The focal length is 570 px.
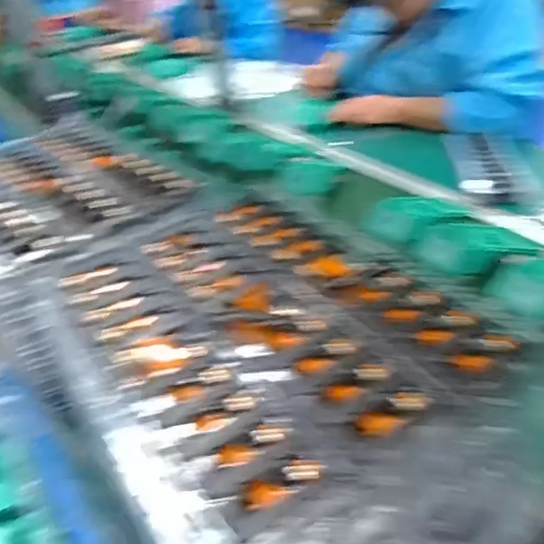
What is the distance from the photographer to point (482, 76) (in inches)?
51.99

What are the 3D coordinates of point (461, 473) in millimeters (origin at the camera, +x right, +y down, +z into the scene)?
(117, 124, 353)

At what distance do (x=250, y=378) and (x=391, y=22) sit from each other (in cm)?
129.0

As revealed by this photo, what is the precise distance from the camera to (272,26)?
2256 millimetres

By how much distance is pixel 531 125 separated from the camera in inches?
51.15

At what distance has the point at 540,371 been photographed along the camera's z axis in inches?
14.94

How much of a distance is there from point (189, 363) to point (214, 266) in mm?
135

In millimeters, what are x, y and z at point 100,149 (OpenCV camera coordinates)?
(-244, -174, 820)

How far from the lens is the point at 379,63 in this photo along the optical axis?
147.0cm

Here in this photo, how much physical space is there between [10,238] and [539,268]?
0.655m

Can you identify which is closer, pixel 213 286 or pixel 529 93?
pixel 213 286

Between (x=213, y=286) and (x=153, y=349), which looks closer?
(x=153, y=349)

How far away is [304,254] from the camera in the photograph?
20.32 inches

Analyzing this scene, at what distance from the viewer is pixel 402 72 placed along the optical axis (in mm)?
1431

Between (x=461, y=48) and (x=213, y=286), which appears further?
(x=461, y=48)

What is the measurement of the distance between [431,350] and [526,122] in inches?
42.60

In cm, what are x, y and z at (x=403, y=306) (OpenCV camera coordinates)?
(10.0, 2.6, 43.7)

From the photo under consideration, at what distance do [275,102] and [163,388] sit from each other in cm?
131.5

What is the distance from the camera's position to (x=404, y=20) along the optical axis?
135.5 centimetres

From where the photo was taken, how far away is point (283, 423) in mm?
357

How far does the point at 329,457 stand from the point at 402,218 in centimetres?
67.0

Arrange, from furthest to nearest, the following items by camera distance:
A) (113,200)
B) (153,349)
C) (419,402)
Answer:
1. (113,200)
2. (153,349)
3. (419,402)

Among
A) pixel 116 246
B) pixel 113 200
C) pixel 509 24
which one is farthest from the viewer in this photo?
pixel 509 24
